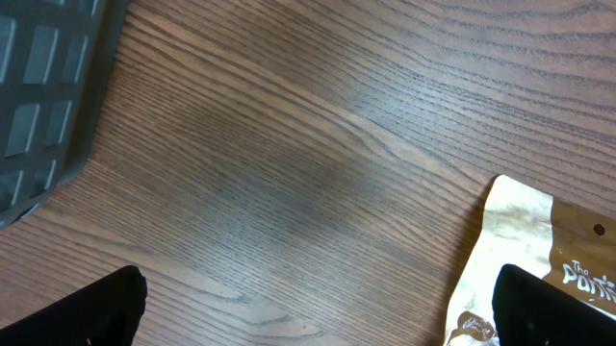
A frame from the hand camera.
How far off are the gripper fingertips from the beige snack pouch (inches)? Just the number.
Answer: 8.2
